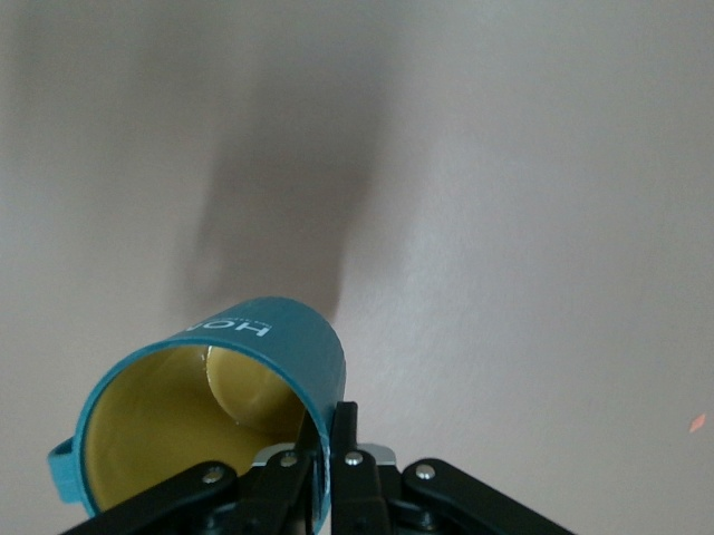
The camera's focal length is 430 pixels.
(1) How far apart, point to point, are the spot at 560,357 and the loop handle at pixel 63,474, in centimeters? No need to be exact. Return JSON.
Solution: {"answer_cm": 29}
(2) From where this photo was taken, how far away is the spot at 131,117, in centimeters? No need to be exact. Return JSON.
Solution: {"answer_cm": 28}
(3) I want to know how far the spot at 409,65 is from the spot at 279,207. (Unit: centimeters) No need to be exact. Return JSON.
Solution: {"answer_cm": 12}
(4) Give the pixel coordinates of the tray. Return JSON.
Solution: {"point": null}
